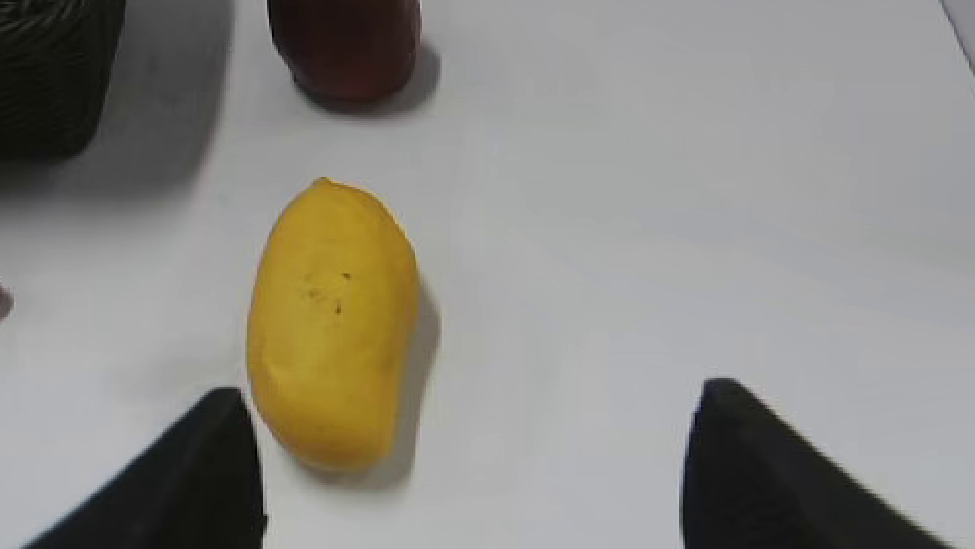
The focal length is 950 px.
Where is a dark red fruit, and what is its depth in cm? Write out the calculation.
Pixel: (343, 6)
Edges: (267, 12), (421, 12)
Apparent span = 421 - 267 = 154 px
Actual span: about 7.5 cm
Depth = focal length * actual span / apparent span = 950 * 7.5 / 154 = 46.3 cm
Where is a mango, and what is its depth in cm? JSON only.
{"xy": [331, 322], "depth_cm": 34.9}
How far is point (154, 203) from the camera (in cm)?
45.8
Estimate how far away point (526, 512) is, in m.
0.356
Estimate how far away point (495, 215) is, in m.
0.448
